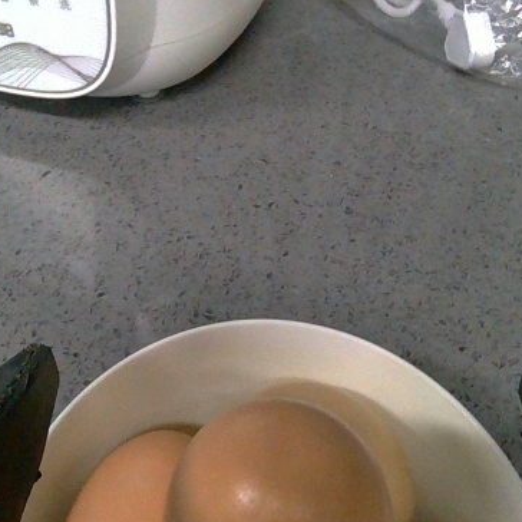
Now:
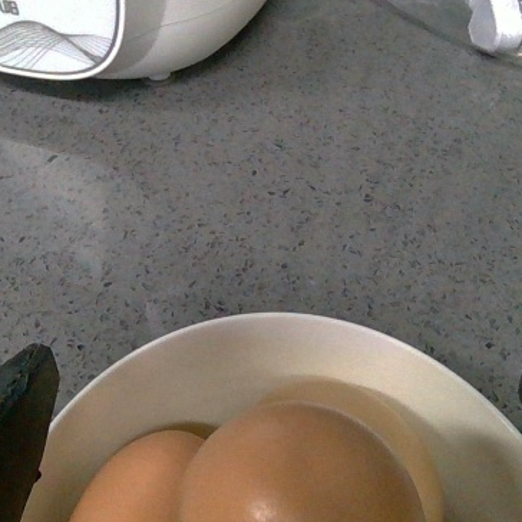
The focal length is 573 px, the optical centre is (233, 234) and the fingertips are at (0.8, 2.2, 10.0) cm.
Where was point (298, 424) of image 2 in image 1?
[278, 416]
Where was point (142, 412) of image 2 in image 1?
[134, 415]
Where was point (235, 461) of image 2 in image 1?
[221, 449]
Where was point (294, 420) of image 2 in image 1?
[274, 414]
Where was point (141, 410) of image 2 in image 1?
[133, 413]
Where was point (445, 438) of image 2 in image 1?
[416, 433]
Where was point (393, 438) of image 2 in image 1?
[368, 433]
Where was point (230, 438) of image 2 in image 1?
[216, 430]
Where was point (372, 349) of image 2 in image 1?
[350, 352]
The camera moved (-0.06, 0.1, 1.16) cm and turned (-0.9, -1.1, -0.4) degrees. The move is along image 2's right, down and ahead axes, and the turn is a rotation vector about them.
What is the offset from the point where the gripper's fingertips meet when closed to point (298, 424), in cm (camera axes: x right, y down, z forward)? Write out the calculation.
In image 1: (278, 416)
Lens distortion: small
Without the rotation = (278, 416) rotated by (0.9, 1.1, 0.4) degrees = (288, 407)
Disparity in y = 407 - 424 = -17 px
Pixels from centre = 407 - 234 = 173 px
Depth = (focal length * move down - pixels from centre * move ahead) / disparity = (573 * 0.1 - 173 * 1.16) / (-17) = (57.3 - 200.68) / (-17) = -143.38 / (-17) = 8.4 cm
Right of the camera = (x - centre x) * depth / focal length = (298 - 233) * 8.4 / 573 = 1.0 cm
Down from the camera = (y - centre y) * depth / focal length = (424 - 234) * 8.4 / 573 = 2.8 cm
Offset = (right, down, depth) - fingertips = (1.0, 2.8, 8.4) - (0.8, 2.2, 10.0) = (0.2, 0.6, -1.6) cm
Between the fingers? yes
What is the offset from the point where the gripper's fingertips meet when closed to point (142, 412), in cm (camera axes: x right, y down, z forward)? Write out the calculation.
In image 1: (134, 415)
Lens distortion: small
Without the rotation = (134, 415) rotated by (0.9, 1.1, 0.4) degrees = (145, 404)
Disparity in y = 404 - 412 = -8 px, too small to triangulate
Depth by eye: about 13.7 cm
Right of the camera = (x - centre x) * depth / focal length = (142 - 233) * 13.7 / 573 = -2.2 cm
Down from the camera = (y - centre y) * depth / focal length = (412 - 234) * 13.7 / 573 = 4.3 cm
Offset = (right, down, depth) - fingertips = (-2.2, 4.3, 13.7) - (0.8, 2.2, 10.0) = (-3.0, 2.1, 3.7) cm
Between the fingers? no
